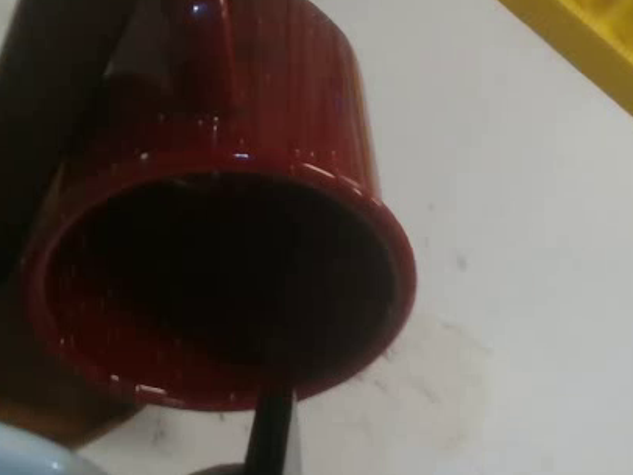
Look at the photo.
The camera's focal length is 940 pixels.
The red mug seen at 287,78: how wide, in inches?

3.5in

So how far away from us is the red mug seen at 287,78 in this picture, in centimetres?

23.3cm

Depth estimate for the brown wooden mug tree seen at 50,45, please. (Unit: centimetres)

21.9cm

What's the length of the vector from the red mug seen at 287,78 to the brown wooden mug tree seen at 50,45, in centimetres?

5.6cm

